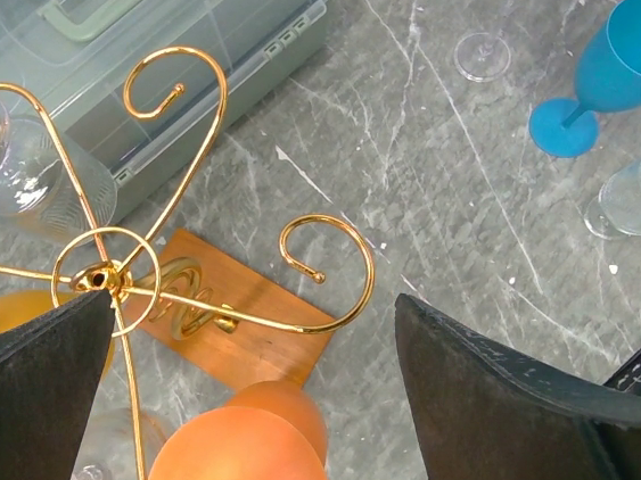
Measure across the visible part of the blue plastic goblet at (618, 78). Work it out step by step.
Physical size: about 7.2 cm
Opposite edges: (591, 41), (639, 105)
Size in the image = sqrt((639 - 591)^2 + (105 - 41)^2) = 80 px
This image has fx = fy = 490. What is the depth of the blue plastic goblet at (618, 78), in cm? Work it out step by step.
Distance from the camera = focal length * physical size / size in the image = 490 * 7.2 / 80 = 44.1 cm
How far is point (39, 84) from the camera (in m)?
0.404
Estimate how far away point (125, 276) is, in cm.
25.1
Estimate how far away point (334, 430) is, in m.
0.517
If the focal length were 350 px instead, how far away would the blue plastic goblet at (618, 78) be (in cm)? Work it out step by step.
Distance from the camera = focal length * physical size / size in the image = 350 * 7.2 / 80 = 31.5 cm
